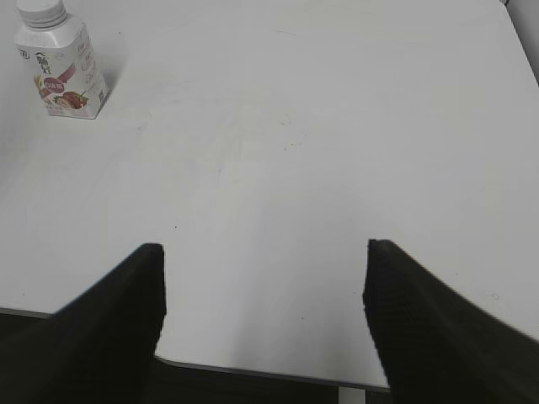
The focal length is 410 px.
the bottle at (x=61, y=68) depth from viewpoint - 0.360 m
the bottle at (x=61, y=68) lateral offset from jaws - left 0.172 m
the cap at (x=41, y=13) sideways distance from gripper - left 0.173 m
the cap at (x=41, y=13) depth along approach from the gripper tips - 0.261 m
